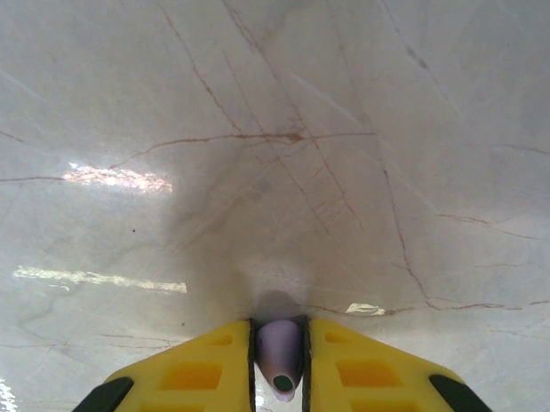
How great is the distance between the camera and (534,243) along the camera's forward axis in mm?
77

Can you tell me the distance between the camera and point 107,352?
0.319 ft

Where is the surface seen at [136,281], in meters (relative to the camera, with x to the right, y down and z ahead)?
(-0.033, 0.018, 0.082)

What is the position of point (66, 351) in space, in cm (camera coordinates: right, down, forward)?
(-5.9, 4.1, 9.7)

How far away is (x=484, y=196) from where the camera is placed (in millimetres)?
70

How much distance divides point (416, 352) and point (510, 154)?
61 millimetres

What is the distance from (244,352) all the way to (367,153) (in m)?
0.05

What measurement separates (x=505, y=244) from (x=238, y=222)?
0.06 metres

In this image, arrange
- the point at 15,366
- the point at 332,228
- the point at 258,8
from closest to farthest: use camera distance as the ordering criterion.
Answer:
1. the point at 258,8
2. the point at 332,228
3. the point at 15,366

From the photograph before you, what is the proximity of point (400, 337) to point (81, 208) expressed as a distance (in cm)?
8.5

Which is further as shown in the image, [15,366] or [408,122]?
[15,366]

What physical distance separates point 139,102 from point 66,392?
0.10m

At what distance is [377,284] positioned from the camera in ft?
0.27

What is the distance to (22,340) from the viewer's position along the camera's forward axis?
0.09 m

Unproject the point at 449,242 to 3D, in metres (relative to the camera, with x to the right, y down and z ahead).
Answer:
(0.038, 0.008, 0.076)

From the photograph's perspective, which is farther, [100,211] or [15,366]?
[15,366]

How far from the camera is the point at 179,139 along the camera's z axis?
63 millimetres

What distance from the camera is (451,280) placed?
8.3 centimetres

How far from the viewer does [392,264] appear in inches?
3.14

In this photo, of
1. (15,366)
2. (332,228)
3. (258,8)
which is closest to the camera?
(258,8)

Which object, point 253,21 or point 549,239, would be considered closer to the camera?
point 253,21

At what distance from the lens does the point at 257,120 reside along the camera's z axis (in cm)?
6.1

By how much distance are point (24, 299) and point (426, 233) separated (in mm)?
97
